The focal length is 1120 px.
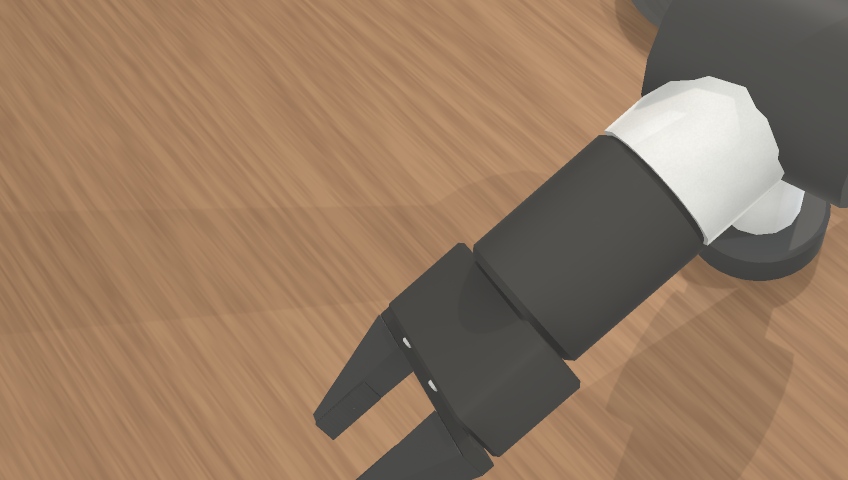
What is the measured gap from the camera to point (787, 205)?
80.3 centimetres

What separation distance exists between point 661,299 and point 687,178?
44.8 centimetres

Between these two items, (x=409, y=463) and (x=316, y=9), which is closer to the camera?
(x=409, y=463)

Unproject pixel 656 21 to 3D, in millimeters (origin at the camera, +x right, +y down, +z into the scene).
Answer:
(201, -189, 970)

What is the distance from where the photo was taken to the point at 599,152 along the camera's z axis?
0.433 meters

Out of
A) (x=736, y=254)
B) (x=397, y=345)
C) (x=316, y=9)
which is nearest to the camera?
(x=397, y=345)

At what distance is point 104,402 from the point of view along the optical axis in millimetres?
880

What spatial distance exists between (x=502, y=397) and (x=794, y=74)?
15.8 cm

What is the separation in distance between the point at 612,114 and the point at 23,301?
0.522 meters

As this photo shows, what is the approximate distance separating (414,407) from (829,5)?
50.1 centimetres

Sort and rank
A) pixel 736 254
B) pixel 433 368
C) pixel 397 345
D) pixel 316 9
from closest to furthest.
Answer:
pixel 433 368, pixel 397 345, pixel 736 254, pixel 316 9

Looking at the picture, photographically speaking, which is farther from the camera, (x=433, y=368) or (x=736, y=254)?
(x=736, y=254)

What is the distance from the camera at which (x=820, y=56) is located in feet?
1.324

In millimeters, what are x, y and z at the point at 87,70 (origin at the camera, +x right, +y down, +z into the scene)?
(-323, -163, 1075)

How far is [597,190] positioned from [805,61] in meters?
0.088

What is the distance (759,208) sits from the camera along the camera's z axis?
0.802 metres

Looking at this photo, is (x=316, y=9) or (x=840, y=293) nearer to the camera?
(x=840, y=293)

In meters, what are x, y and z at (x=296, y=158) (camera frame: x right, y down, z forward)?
(-0.112, -0.071, 0.980)

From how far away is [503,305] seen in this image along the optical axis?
435 millimetres

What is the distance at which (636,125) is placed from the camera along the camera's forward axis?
432 mm

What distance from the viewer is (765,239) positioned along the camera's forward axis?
0.828m

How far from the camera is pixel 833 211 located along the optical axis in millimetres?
871

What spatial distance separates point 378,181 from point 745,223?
30.6 cm
